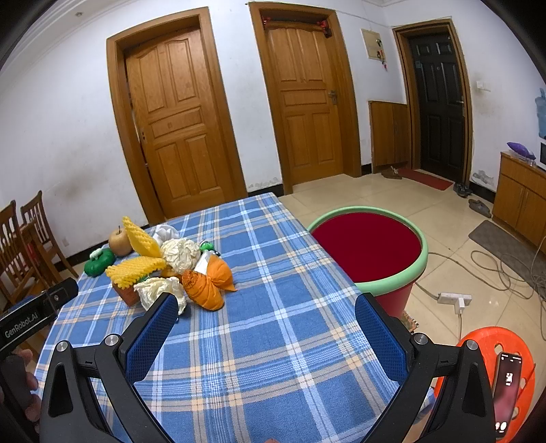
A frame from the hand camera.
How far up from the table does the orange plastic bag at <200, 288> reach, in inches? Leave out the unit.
1.8
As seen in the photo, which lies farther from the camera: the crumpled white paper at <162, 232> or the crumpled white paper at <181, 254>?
crumpled white paper at <162, 232>
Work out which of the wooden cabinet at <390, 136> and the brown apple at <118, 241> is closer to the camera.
brown apple
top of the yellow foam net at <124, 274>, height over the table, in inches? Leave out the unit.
2.8
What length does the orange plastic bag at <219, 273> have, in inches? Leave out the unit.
2.0
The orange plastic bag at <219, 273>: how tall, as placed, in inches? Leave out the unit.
1.5
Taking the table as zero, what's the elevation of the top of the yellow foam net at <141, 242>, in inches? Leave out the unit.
4.4
